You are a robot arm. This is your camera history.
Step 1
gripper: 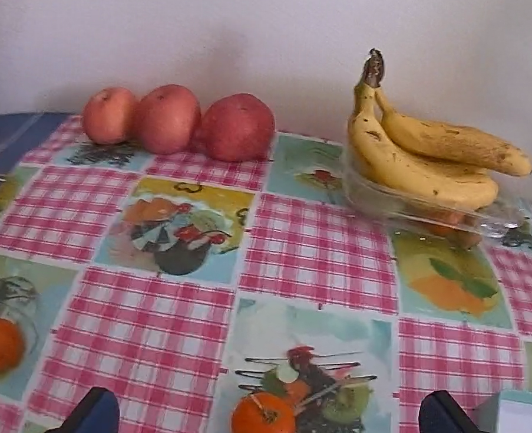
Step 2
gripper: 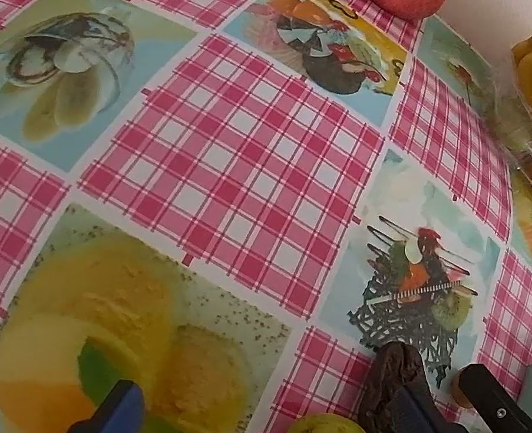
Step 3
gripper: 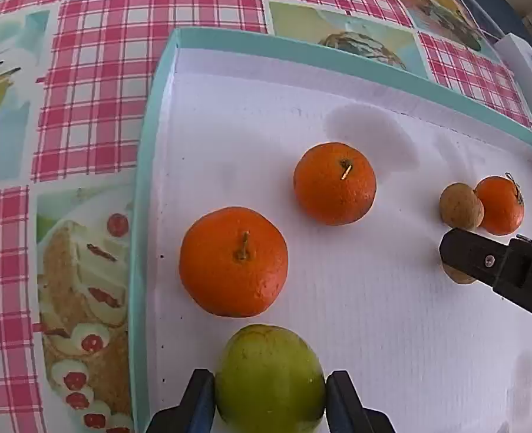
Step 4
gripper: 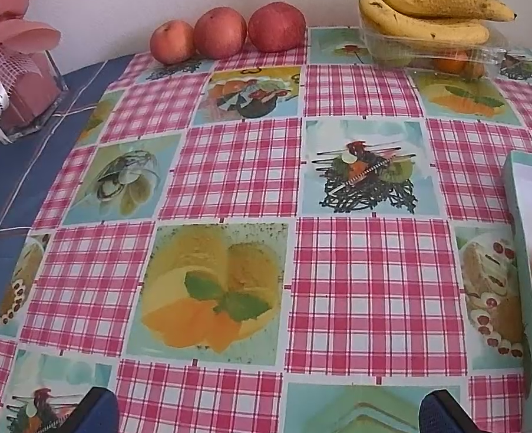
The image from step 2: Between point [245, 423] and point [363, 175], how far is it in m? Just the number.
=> 0.145
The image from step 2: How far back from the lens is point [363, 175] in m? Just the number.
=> 0.202
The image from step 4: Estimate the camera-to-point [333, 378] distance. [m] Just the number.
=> 0.211
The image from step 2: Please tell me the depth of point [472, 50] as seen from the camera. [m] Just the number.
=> 0.342
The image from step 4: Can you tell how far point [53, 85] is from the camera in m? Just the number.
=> 0.516
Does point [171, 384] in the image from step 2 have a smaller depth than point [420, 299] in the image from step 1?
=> Yes
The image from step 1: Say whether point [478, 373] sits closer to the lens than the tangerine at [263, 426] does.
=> No
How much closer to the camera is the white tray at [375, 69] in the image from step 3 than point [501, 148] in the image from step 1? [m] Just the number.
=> 0.127
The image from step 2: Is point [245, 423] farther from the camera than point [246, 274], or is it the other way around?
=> point [246, 274]
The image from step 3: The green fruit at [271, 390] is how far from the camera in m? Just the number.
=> 0.098
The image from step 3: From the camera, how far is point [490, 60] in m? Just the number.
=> 0.275
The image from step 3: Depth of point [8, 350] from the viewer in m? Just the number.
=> 0.112
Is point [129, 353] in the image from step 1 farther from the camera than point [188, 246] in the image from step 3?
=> Yes
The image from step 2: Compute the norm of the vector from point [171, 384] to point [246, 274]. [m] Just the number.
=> 0.058
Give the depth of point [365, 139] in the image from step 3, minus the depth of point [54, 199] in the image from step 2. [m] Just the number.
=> 0.053
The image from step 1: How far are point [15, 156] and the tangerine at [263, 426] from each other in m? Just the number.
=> 0.434
